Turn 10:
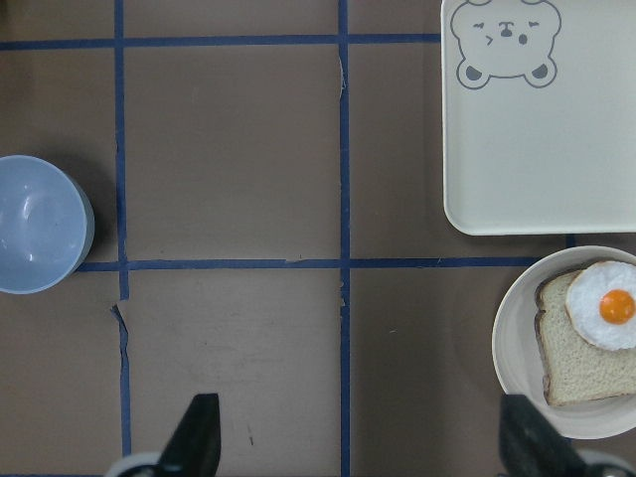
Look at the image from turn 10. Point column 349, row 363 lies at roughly 50.2 cm from the camera.
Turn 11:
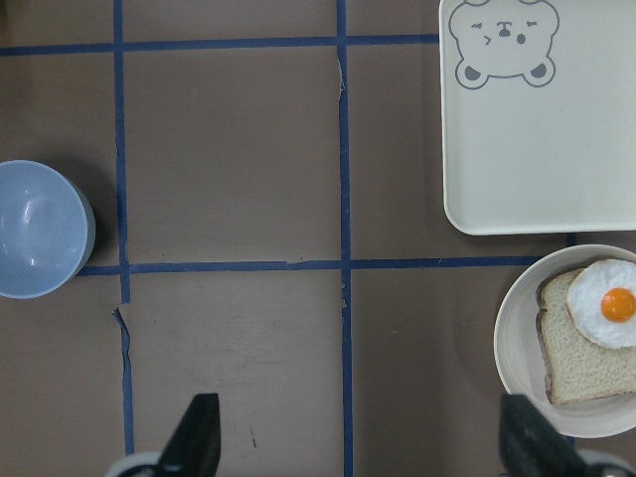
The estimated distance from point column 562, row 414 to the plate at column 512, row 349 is 8.4 cm.
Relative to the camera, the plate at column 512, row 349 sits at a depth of 47.6 cm.
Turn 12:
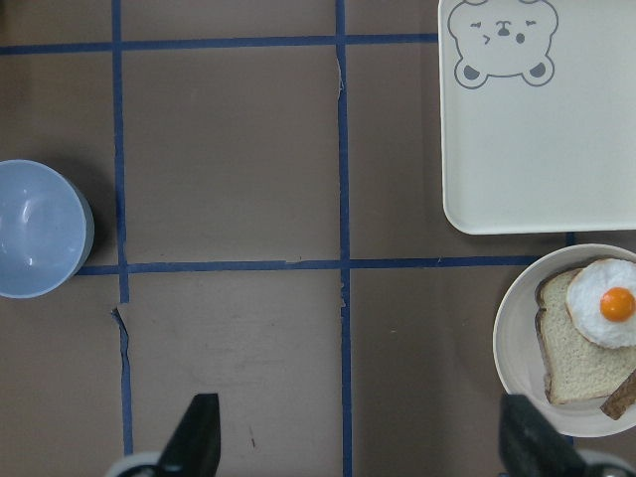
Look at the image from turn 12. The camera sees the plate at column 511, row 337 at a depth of 48.2 cm.
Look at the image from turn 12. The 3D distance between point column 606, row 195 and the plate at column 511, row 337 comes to 18.0 cm.
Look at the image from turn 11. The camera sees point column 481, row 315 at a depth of 49.9 cm.
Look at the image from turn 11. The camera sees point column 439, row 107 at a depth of 48.1 cm.
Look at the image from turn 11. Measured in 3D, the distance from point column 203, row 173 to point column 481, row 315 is 33.4 cm.
